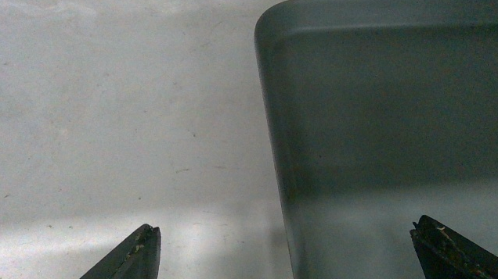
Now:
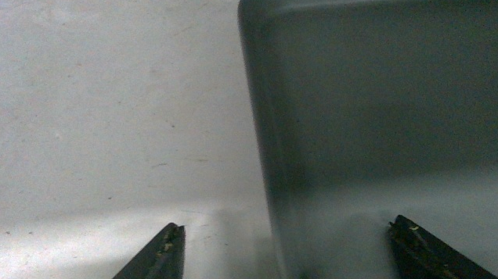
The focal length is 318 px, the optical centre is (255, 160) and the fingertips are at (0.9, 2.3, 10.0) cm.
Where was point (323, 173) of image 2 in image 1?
[331, 178]
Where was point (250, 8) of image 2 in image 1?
[264, 29]
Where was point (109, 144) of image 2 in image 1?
[136, 149]
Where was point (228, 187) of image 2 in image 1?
[247, 193]
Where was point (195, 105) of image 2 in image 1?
[215, 117]
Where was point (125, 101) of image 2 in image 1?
[150, 110]
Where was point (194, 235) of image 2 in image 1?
[213, 233]
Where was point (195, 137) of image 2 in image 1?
[215, 147]
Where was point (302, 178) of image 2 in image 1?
[312, 181]
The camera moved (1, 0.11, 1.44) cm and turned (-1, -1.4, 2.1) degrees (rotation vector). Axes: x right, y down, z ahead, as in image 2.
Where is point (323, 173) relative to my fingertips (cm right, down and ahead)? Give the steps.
Match in image 1: (331, 178)
Lens distortion: small
Without the rotation = (331, 178) rotated by (1, 1.4, -2.1) degrees = (340, 170)
Parallax in x = 340 - 323 = 17 px
Pixels from centre = 340 - 255 = 85 px
Depth = (focal length * move right - pixels from centre * move ahead) / parallax = (318 * 1 - 85 * 1.44) / 17 = (318 - 122.4) / 17 = 195.6 / 17 = 11.5 cm
Right of the camera = (x - centre x) * depth / focal length = (323 - 255) * 11.5 / 318 = 2.5 cm
Down from the camera = (y - centre y) * depth / focal length = (173 - 160) * 11.5 / 318 = 0.5 cm
From the fingertips = (right, down, depth) - fingertips = (2.5, 0.5, 11.5) - (0.9, 2.3, 10.0) = (1.6, -1.8, 1.5) cm
Between the fingers? no
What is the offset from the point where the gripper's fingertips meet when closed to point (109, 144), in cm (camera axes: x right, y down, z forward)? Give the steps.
Match in image 1: (136, 149)
Lens distortion: small
Without the rotation = (136, 149) rotated by (1, 1.4, -2.1) degrees = (144, 148)
Parallax in x = 144 - 109 = 35 px
Pixels from centre = 144 - 255 = -111 px
Depth = (focal length * move right - pixels from centre * move ahead) / parallax = (318 * 1 - (-111) * 1.44) / 35 = (318 - (-159.84)) / 35 = 477.84 / 35 = 13.7 cm
Right of the camera = (x - centre x) * depth / focal length = (109 - 255) * 13.7 / 318 = -6.3 cm
Down from the camera = (y - centre y) * depth / focal length = (144 - 160) * 13.7 / 318 = -0.7 cm
From the fingertips = (right, down, depth) - fingertips = (-6.3, -0.7, 13.7) - (0.9, 2.3, 10.0) = (-7.2, -3.0, 3.7) cm
Between the fingers? no
